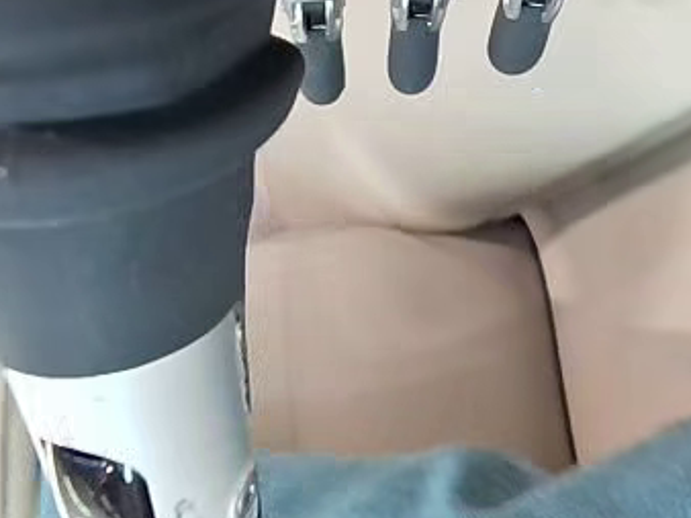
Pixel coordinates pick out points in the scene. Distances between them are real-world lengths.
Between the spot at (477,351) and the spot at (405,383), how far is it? around 0.057 meters
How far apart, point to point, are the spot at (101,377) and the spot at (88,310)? around 0.009 meters
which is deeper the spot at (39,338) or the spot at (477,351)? the spot at (477,351)
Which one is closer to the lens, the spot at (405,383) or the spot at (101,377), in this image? the spot at (101,377)
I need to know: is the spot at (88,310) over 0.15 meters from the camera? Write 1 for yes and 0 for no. 0
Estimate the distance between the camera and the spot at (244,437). around 0.082 meters
